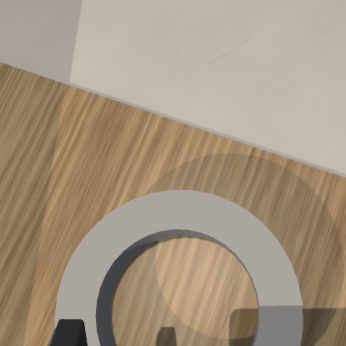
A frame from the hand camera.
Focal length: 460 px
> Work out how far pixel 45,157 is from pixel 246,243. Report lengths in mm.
Looks like 127 millimeters.
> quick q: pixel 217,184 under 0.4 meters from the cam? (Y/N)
Y.
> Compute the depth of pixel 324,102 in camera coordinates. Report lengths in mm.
Its depth is about 256 millimeters.
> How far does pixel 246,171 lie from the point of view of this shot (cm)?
Close to 25.0 centimeters.
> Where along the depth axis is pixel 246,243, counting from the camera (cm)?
It's 21.7 centimeters away.
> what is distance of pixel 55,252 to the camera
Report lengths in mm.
Around 254 millimeters.
